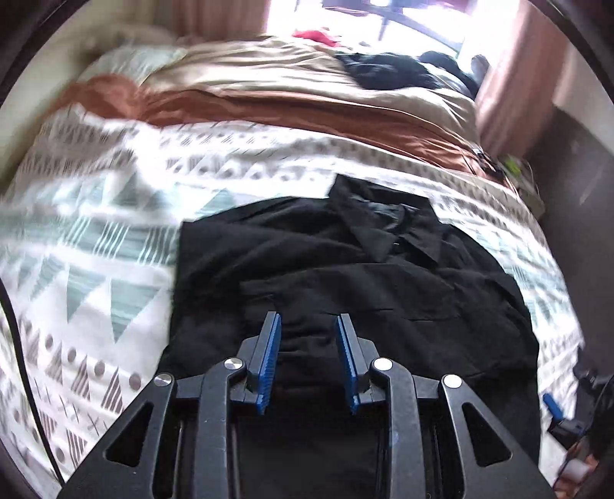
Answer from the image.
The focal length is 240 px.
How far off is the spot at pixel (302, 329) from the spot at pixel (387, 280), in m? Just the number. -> 0.115
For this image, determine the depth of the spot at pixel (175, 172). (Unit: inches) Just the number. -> 12.3
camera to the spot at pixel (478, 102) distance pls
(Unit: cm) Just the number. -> 88.8
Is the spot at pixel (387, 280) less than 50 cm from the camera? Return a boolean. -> true
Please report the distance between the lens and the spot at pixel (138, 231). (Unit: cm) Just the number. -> 24.4
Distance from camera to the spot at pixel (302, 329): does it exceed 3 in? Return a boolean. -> true
